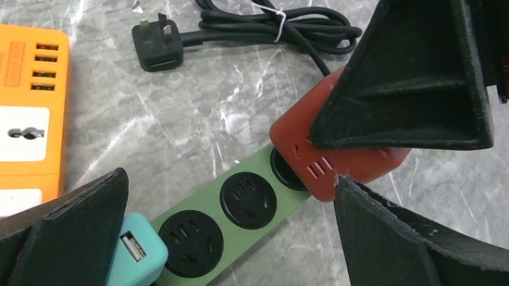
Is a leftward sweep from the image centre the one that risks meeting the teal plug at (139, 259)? yes
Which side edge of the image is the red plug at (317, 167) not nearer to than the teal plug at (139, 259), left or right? left
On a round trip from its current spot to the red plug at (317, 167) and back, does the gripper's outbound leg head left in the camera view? no
